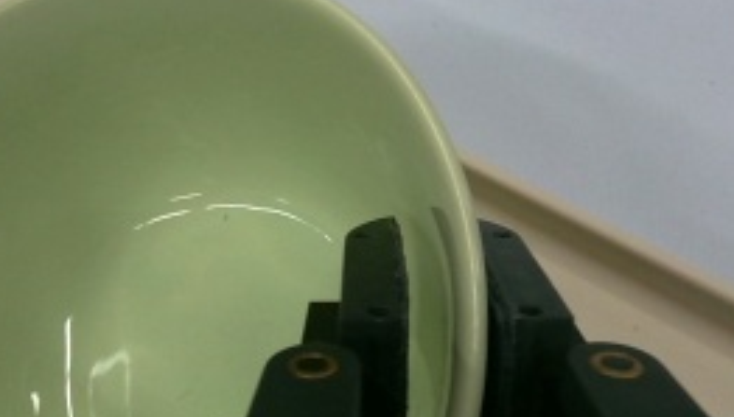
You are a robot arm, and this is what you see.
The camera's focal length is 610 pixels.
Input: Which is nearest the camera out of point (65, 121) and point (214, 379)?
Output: point (65, 121)
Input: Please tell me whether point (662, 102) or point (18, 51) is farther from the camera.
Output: point (662, 102)
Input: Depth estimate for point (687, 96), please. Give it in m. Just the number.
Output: 0.140
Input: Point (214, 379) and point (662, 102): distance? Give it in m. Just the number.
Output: 0.120
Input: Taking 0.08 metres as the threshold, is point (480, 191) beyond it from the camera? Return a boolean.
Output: True
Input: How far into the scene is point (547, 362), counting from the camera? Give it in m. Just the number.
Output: 0.071
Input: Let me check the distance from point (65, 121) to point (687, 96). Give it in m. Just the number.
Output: 0.131
